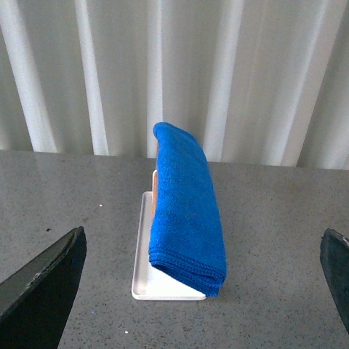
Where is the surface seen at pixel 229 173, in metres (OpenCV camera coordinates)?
(0.134, -0.001, 0.701)

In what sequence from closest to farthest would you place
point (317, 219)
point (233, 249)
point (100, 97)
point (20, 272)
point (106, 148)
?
1. point (20, 272)
2. point (233, 249)
3. point (317, 219)
4. point (100, 97)
5. point (106, 148)

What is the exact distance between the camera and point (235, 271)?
1.456 ft

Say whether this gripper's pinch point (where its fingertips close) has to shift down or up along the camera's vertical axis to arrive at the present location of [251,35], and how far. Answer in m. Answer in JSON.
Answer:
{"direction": "up", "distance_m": 0.304}

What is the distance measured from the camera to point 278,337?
356 mm

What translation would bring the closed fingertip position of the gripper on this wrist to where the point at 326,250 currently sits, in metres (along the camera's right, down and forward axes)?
(0.042, 0.003, -0.005)

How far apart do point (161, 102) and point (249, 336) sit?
489 mm

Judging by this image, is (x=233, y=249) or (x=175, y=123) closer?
(x=233, y=249)

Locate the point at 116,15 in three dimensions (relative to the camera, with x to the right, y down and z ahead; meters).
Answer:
(-0.118, -0.325, 0.594)

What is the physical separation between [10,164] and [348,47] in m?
0.81

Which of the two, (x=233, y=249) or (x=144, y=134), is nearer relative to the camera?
(x=233, y=249)

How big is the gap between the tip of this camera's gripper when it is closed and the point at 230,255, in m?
0.40

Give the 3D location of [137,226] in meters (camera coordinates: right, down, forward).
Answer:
(-0.066, 0.094, 0.523)

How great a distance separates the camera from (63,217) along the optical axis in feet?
1.77

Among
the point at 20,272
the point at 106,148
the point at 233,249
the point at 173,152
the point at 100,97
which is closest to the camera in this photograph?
the point at 20,272

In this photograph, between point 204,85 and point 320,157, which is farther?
point 320,157

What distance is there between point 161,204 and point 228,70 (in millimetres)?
392

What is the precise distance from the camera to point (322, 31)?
558 mm

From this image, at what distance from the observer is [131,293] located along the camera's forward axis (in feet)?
1.32

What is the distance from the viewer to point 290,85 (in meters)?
0.64

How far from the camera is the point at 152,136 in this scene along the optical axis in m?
0.73

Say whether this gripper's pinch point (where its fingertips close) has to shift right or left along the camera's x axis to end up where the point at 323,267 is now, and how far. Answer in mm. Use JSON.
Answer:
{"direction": "right", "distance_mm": 43}

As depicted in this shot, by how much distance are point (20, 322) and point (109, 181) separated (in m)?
0.60

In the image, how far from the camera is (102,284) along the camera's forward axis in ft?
1.36

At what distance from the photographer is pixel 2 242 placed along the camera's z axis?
0.48 m

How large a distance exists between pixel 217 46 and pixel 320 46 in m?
0.20

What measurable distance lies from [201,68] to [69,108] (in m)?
0.34
